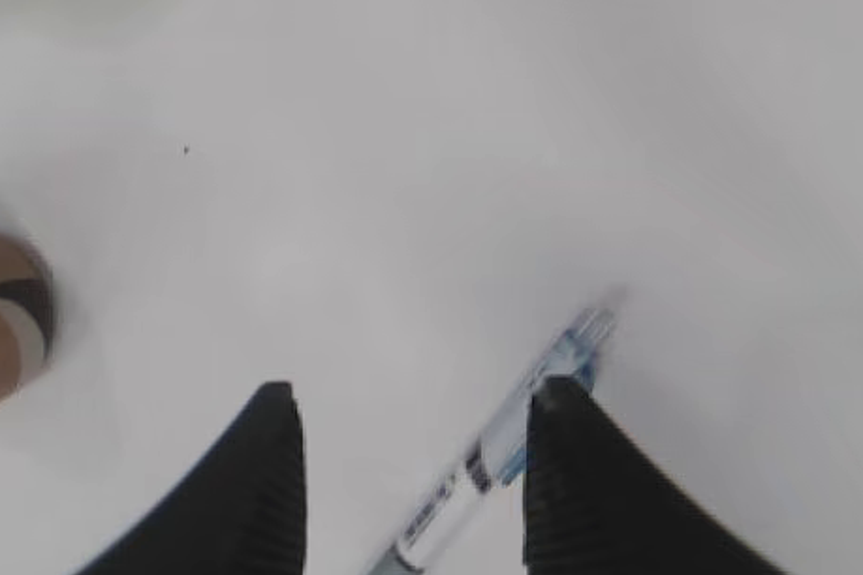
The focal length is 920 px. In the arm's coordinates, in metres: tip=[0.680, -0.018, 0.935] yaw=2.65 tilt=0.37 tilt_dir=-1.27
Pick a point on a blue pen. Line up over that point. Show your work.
Blue pen: at (472, 481)
Going straight down, the gripper lands at: (535, 219)
Offset right in the picture ≈ -0.015 m
Offset up in the picture ≈ -0.074 m
Picture right, in the arm's axes = (cos(yaw), sin(yaw)) = (cos(2.65), sin(2.65)) = (-0.882, 0.472)
Picture up, in the arm's axes = (-sin(yaw), cos(yaw)) = (-0.472, -0.882)
Move = offset right · picture right + offset up · picture up = -0.015 · (-0.882, 0.472) + (-0.074) · (-0.472, -0.882) = (0.048, 0.058) m
Goal = tip + move = (0.680, -0.018) + (0.048, 0.058) = (0.728, 0.040) m
Distance to move = √(0.048² + 0.058²) = 0.075 m
Lined up to begin with (within 0.02 m)? 0.075 ≥ 0.02, so no
